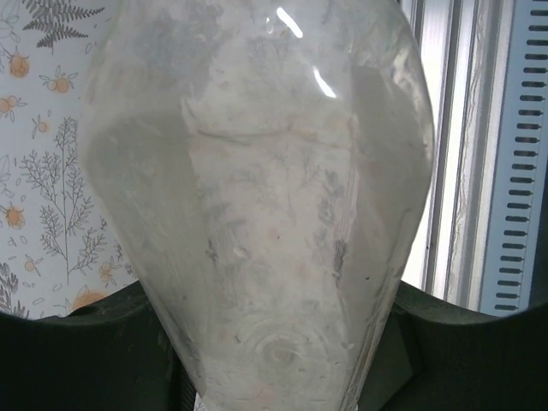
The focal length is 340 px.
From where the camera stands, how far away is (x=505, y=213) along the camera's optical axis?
0.923 ft

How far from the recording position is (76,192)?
1.013 ft

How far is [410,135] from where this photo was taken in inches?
11.14

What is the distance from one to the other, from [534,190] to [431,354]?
0.958ft

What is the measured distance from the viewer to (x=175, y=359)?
91 mm

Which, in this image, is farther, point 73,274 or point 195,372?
point 73,274

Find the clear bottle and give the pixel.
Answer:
(257,214)

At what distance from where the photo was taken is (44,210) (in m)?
0.313

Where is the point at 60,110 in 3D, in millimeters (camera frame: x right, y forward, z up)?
(-192, 304, 87)

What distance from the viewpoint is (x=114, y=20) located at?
292mm

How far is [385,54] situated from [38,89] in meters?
0.311

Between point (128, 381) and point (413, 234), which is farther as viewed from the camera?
point (413, 234)

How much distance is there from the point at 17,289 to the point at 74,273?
6.1cm

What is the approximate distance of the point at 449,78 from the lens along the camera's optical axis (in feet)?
0.906

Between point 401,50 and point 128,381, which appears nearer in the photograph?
point 128,381

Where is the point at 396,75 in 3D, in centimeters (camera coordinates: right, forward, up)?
(10.6, 28.0, 10.9)

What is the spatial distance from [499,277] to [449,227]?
6.2 cm

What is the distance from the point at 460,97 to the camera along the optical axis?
0.277 meters
